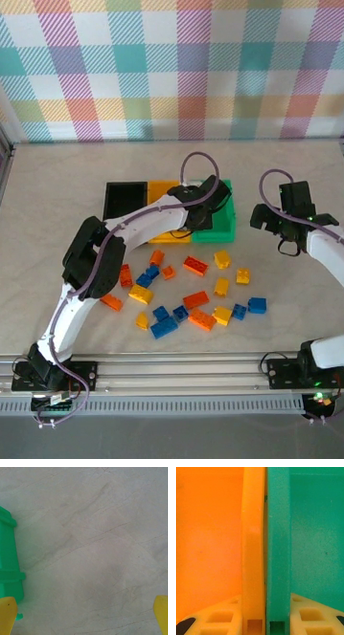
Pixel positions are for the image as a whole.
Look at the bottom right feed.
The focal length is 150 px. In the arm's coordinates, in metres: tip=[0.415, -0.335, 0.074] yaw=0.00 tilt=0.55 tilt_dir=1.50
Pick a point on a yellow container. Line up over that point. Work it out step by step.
Yellow container: at (252, 548)
Spot straight below the gripper: (264, 601)
Gap right in the picture ≈ -0.006 m
Gap up in the picture ≈ 0.030 m
Picture right, in the arm's axes = (cos(yaw), sin(yaw)) = (cos(0.00), sin(0.00)) = (1.000, 0.000)
Picture up, in the arm's axes = (-sin(yaw), cos(yaw)) = (0.000, 1.000)
Move = gap right × picture right + gap up × picture up = -0.006 × (1.000, 0.000) + 0.030 × (0.000, 1.000) = (-0.006, 0.030) m
New position = tip + move = (0.415, -0.335) + (-0.006, 0.030) = (0.409, -0.305) m
Distance to move = √((-0.006)² + 0.030²) = 0.031 m
Already lined up (within 0.02 m)? 0.031 ≥ 0.02, so no
